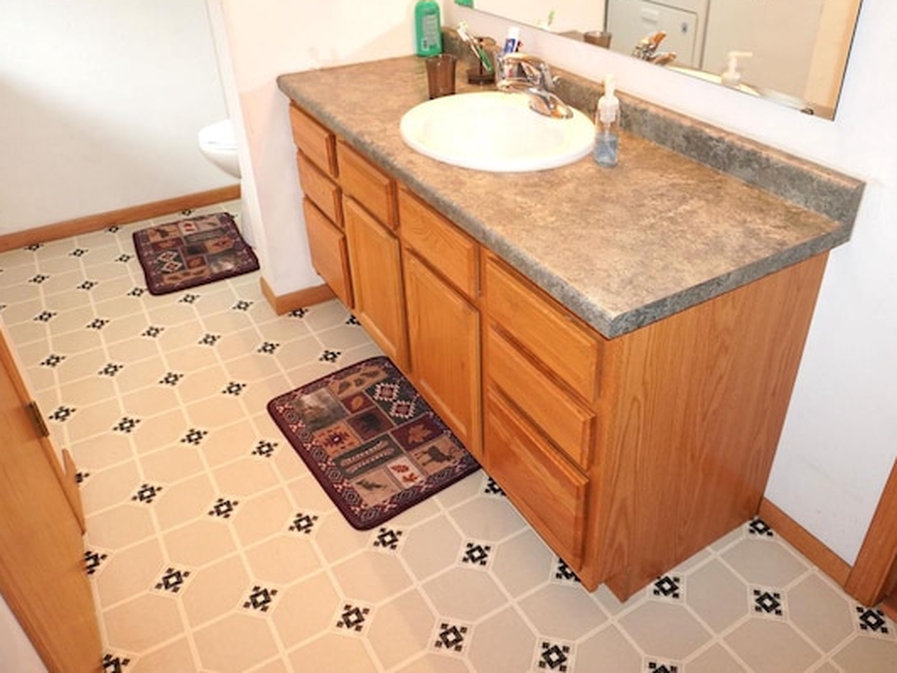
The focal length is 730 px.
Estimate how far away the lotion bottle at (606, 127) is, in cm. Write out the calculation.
Endpoints: (609, 75), (605, 166)
Physical span: about 19.4 cm
Span in pixels = sqrt((609 - 605)^2 + (166 - 75)^2) = 91 px
Distance from the camera = focal length * physical span / span in pixels = 730 * 19.4 / 91 = 155.6 cm
